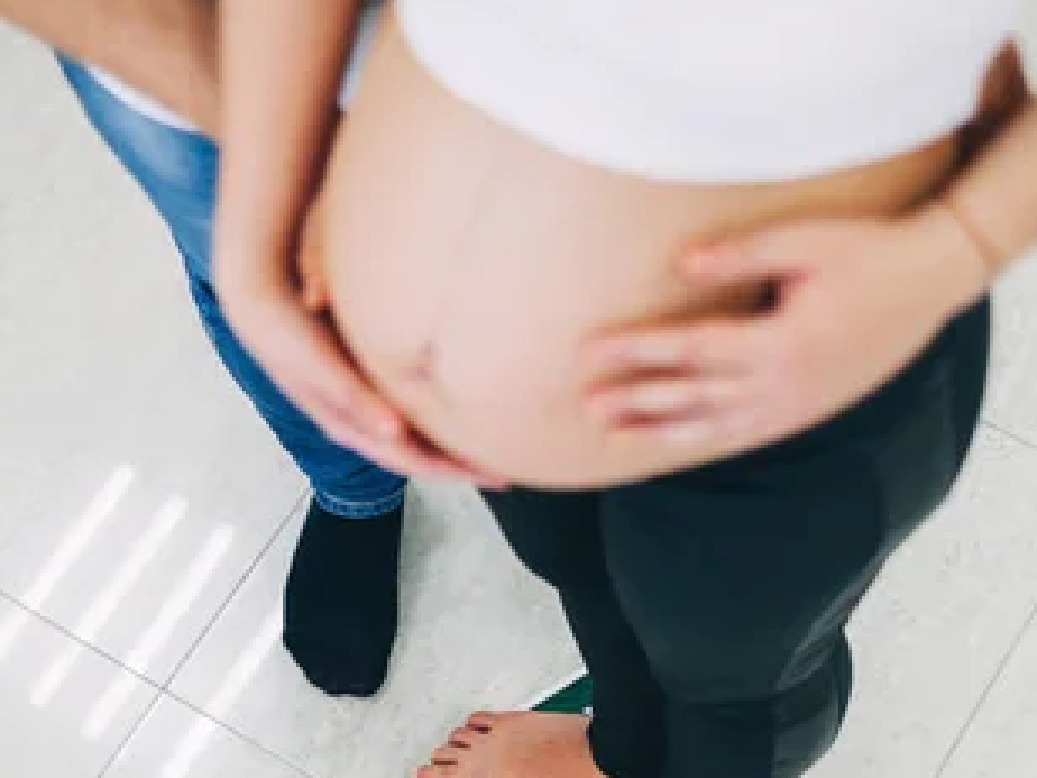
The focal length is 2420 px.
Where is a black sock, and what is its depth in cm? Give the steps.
Pixel: (345, 601)
Opposite edges: (338, 695), (351, 520)
Span in the image = √((351 − 338)² + (695 − 520)²) = 175 px
True span ≈ 16.0 cm
Depth = focal length × true span ÷ span in the image = 2420 × 16.0 ÷ 175 = 221.3 cm
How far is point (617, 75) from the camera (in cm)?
130.8
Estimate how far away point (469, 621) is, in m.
2.267
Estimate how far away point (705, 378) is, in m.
1.362
